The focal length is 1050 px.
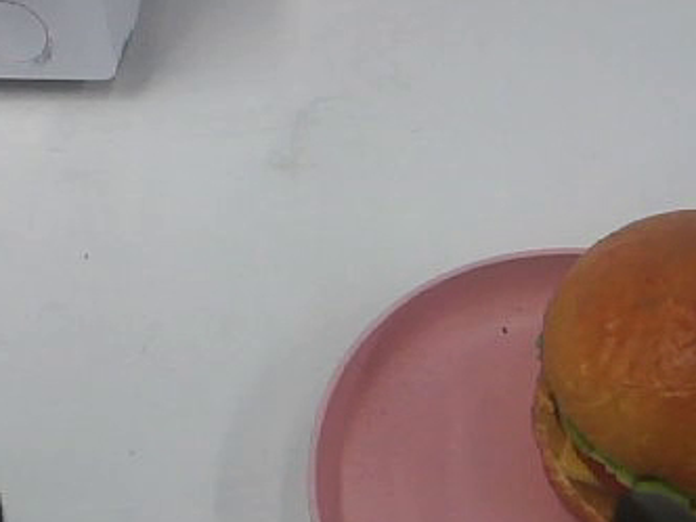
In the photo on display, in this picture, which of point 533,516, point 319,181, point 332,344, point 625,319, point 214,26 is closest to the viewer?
point 625,319

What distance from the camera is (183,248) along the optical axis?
1.488 ft

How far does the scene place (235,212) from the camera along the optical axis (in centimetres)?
46.8

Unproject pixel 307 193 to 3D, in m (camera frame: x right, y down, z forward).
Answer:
(-0.019, -0.031, 0.476)

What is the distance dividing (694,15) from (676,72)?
4.9 cm

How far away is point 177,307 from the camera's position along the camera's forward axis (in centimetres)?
43.1

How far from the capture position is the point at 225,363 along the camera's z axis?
411 millimetres

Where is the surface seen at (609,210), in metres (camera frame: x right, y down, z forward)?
(0.115, -0.022, 0.469)

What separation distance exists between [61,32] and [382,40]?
0.164 meters

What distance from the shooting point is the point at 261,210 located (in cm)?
46.9

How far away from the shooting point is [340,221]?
0.463 m

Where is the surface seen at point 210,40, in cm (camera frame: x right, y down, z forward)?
(-7.2, -11.6, 55.3)

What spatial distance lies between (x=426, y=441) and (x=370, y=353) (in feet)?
0.124

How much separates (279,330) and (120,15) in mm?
193

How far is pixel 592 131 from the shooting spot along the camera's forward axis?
0.504m

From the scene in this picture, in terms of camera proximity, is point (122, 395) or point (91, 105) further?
point (91, 105)

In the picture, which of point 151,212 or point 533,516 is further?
point 151,212

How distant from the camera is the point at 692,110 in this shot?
1.685 ft

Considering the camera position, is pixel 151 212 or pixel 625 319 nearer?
pixel 625 319

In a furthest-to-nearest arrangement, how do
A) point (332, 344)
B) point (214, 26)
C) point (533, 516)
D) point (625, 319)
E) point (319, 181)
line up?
point (214, 26), point (319, 181), point (332, 344), point (533, 516), point (625, 319)

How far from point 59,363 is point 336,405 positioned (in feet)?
0.391

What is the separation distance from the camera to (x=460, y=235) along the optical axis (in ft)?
1.501

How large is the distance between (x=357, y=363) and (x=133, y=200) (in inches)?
6.06
